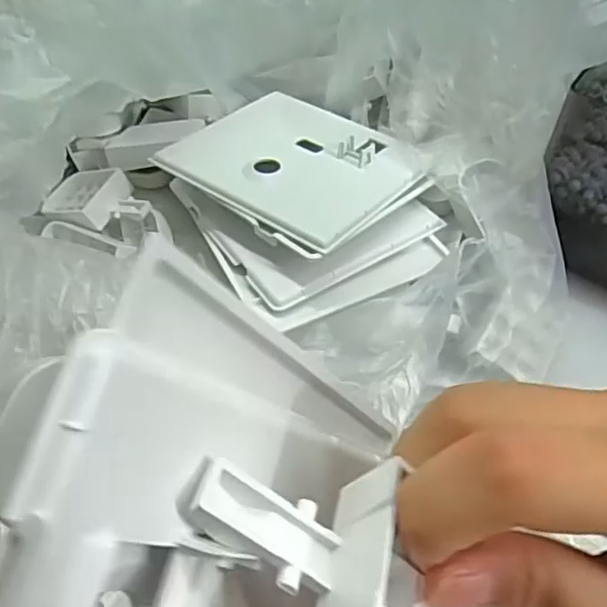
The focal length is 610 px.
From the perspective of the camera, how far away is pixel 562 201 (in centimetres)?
40.4

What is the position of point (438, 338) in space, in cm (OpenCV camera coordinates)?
(7.2, 1.9, 32.5)

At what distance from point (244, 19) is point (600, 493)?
44.5 cm

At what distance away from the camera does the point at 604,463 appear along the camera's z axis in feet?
0.39

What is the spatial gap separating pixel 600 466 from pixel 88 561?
97 millimetres

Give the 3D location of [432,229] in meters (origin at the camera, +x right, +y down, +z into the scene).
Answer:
(0.087, -0.049, 0.411)

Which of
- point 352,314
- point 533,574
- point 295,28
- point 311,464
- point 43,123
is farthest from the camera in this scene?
point 295,28

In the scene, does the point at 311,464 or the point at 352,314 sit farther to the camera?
the point at 352,314

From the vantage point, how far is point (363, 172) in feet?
1.37

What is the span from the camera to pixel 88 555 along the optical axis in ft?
0.35

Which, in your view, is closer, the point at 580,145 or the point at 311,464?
the point at 311,464

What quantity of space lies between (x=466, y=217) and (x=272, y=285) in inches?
5.50

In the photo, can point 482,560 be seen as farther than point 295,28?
No

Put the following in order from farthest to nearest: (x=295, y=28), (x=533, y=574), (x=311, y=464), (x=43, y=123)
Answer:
(x=295, y=28)
(x=43, y=123)
(x=311, y=464)
(x=533, y=574)

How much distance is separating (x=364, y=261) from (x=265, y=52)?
0.22m

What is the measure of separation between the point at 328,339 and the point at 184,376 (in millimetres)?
233

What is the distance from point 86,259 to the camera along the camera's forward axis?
36.0 centimetres

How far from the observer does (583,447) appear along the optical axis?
12.1 centimetres

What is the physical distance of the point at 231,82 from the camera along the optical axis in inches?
18.40

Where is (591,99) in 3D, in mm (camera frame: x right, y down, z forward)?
(218, -155, 463)

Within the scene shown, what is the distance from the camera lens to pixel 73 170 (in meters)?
0.50

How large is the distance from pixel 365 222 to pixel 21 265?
0.21m

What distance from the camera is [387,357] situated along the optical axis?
33.3 centimetres
